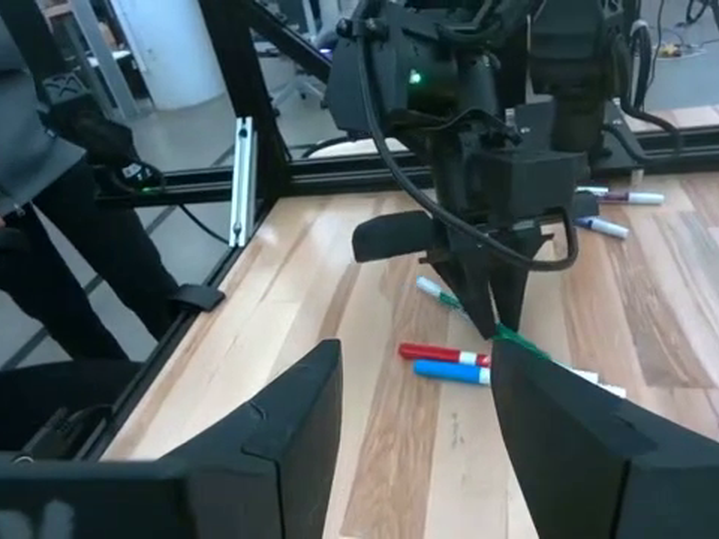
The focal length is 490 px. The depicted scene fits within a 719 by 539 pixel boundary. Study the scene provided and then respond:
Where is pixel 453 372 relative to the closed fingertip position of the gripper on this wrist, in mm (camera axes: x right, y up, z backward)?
(52, -52, -225)

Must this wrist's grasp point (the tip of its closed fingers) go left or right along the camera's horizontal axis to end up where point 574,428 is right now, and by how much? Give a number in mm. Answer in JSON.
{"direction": "right", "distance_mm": 18}

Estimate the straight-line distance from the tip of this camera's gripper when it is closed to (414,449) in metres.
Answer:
0.215

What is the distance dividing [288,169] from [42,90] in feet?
1.032

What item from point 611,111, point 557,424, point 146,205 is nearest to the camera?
point 557,424

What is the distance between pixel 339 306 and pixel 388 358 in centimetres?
8.0

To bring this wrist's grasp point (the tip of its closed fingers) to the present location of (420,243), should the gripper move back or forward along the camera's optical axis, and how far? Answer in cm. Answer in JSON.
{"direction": "forward", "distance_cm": 21.5}

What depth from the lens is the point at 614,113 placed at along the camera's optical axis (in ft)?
1.906

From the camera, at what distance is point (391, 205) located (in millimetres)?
555

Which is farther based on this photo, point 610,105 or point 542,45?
point 610,105

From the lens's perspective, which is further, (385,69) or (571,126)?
(571,126)

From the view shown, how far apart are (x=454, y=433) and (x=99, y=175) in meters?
0.589

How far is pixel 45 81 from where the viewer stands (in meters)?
0.601

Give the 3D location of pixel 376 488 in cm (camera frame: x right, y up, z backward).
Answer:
(1.0, -12.9, -28.5)

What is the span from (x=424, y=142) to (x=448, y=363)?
0.156m

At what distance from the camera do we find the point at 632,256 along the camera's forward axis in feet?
1.334

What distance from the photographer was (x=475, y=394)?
326mm

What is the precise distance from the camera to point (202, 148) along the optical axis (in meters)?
3.249

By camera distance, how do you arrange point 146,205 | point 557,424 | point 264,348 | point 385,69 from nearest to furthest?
point 557,424, point 385,69, point 264,348, point 146,205

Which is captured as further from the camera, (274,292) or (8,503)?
(274,292)

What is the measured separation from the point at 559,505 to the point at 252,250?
1.581ft

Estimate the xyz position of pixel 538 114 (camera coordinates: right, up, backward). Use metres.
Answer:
(0.199, 0.172, -0.536)

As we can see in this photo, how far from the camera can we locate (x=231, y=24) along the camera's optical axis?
50.9 centimetres

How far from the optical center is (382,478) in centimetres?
29.0

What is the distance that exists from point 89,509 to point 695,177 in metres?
0.590

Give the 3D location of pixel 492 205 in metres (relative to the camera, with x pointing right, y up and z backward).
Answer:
(0.089, 0.043, -0.325)

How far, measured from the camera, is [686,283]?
0.371 meters
